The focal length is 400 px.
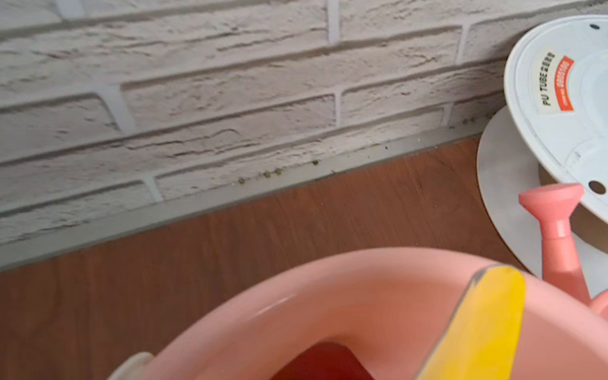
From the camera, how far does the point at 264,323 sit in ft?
0.526

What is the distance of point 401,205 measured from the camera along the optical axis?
388mm

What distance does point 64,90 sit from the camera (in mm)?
327

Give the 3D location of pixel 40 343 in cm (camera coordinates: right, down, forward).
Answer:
(-18.6, 10.6, 35.4)

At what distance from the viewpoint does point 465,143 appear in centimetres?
42.6

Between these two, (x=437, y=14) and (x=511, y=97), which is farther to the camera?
(x=437, y=14)

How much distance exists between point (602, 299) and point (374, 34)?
260 mm

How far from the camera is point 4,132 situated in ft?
1.121

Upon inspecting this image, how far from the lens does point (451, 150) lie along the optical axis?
42.2 centimetres

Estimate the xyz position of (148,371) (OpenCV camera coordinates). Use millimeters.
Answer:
(-48, 56, 150)

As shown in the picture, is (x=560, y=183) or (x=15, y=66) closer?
(x=560, y=183)

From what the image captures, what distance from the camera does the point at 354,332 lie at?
0.594 ft

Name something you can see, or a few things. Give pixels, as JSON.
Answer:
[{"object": "yellow spade", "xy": [478, 359]}]

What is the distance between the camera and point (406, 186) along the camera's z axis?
40.0cm

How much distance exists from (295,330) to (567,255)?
0.608 feet

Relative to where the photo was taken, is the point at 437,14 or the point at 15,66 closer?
the point at 15,66

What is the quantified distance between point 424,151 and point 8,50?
33.4cm

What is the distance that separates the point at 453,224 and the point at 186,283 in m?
0.238
